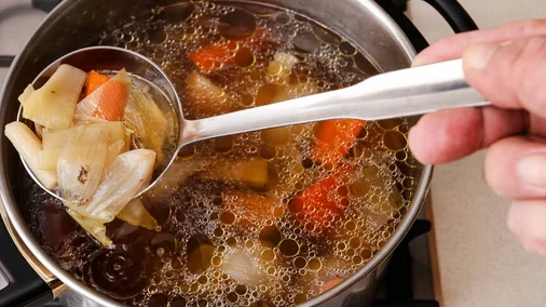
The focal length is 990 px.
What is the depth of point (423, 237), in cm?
61.8
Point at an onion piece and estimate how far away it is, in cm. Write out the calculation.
Position in the image: (119, 185)
Edge pixels: (87, 216), (151, 150)
Size in the image = √((151 - 87)² + (216 - 150)²) = 92 px
Actual size ≈ 5.2 cm
Depth = focal length × actual size / size in the image = 990 × 5.2 / 92 = 56.0 cm
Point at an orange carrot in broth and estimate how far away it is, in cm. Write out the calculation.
Position in the image: (321, 199)
Edge pixels: (301, 221), (352, 167)
Size in the image = √((352 - 301)² + (221 - 167)²) = 74 px
Actual size ≈ 4.5 cm
Depth = focal length × actual size / size in the image = 990 × 4.5 / 74 = 60.2 cm
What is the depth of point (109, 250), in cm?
58.9
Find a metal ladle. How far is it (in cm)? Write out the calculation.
Position in the image: (289, 111)
Edge pixels: (21, 108), (487, 102)
Size in the image = √((487 - 21)² + (108 - 102)²) = 466 px
Actual size ≈ 23.6 cm
Depth = focal length × actual size / size in the image = 990 × 23.6 / 466 = 50.1 cm
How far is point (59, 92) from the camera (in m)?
0.584
